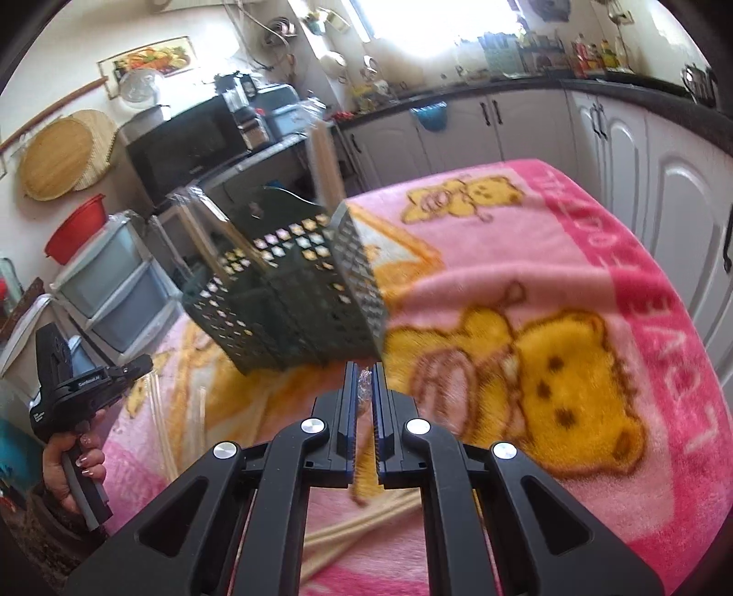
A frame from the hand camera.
How far from the camera would you say the surface at (287, 281) is? Tell me briefly.
The surface at (287, 281) sits about 7.9in away.
need distance the surface at (266, 396) to the surface at (317, 483)
Tell me briefly.
Roughly 8.3in.
i need the depth for the surface at (569, 469)
Tell me briefly.
The camera is 4.4in from the surface at (569, 469).
From where this photo was taken, how far away is the surface at (266, 396)? Tell me briefly.
10.0in.
Looking at this photo, is the surface at (474, 233) or the surface at (317, 483) farther from where the picture was taken? Tell me briefly.
The surface at (474, 233) is further away.
